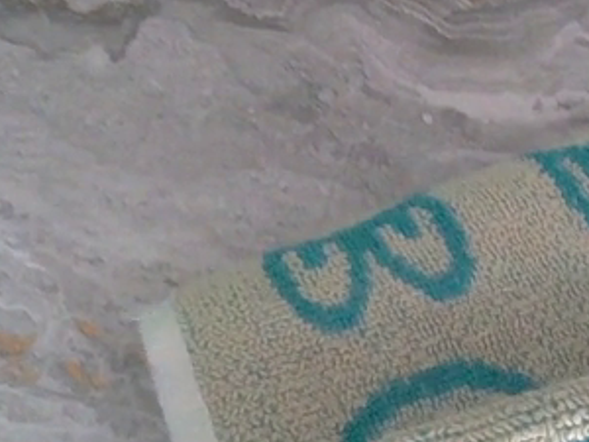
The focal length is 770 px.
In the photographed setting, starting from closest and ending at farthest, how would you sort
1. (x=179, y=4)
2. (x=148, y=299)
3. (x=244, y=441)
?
(x=244, y=441), (x=148, y=299), (x=179, y=4)

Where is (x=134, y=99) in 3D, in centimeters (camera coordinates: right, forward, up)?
(-3.6, 18.0, 2.8)

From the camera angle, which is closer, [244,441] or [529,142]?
[244,441]

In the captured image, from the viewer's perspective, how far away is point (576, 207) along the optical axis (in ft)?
0.509

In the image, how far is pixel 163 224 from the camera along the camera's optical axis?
171mm

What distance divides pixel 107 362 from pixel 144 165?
0.043 meters

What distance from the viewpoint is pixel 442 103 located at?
0.181 metres

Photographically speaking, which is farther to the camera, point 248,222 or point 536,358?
point 248,222

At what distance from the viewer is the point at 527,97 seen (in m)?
0.182

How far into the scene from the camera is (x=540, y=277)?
0.149m

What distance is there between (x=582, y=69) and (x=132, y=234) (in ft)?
0.373

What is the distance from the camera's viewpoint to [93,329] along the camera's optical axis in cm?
16.4

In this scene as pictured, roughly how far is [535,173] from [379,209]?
35 mm

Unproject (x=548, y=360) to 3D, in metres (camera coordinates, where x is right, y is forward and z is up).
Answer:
(0.048, 0.142, -0.027)

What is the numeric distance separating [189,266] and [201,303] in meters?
0.019

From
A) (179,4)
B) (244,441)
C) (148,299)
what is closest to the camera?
(244,441)

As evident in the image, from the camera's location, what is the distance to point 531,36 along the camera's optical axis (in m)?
0.187

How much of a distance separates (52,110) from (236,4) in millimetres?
49

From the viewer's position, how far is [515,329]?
0.475ft

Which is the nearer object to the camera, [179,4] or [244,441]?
[244,441]

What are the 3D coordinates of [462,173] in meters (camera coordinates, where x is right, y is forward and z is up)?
(0.039, 0.175, 0.011)

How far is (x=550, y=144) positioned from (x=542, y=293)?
0.046 metres

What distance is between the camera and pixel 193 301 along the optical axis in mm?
150
